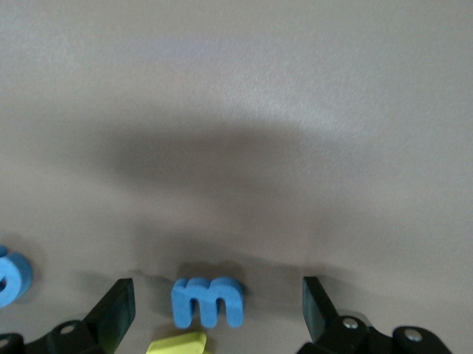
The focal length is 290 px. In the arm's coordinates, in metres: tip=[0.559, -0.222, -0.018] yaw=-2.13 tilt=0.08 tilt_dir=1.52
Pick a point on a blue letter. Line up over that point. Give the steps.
Blue letter: pixel (208, 300)
Going straight down, the gripper lands at: (219, 282)
Offset right in the image ≈ -0.003 m
Offset up in the image ≈ 0.001 m
Image right, in the arm's axes = (cos(yaw), sin(yaw)) = (cos(-2.13), sin(-2.13)) = (-0.531, -0.848)
Image up, in the arm's axes = (-sin(yaw), cos(yaw)) = (0.848, -0.531)
Move = offset right × image right + offset up × image up = -0.003 × (-0.531, -0.848) + 0.001 × (0.848, -0.531) = (0.002, 0.002) m
Target = tip + move = (0.559, -0.222) + (0.002, 0.002) = (0.561, -0.220) m
Length of the move = √(0.002² + 0.002²) = 0.003 m
Already lined up (within 0.02 m)? 0.003 < 0.02, so yes
